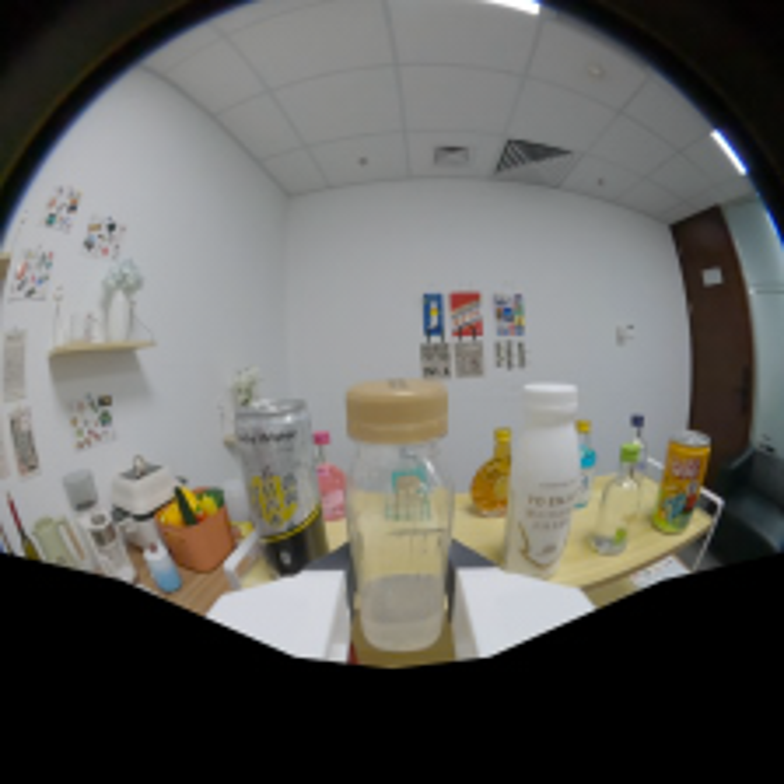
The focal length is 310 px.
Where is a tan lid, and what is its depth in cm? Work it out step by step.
Pixel: (393, 411)
Edge pixels: (348, 411), (446, 411)
Size in the image = 446 - 348 = 98 px
Actual size ≈ 2.9 cm
Distance from the camera = focal length · actual size / size in the image = 310 · 2.9 / 98 = 9.2 cm
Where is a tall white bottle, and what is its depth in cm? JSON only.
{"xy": [544, 453], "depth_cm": 17.5}
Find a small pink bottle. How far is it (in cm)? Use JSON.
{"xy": [330, 477], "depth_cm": 31.0}
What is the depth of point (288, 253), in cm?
198.2
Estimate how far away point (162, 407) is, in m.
0.892
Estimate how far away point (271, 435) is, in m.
0.179
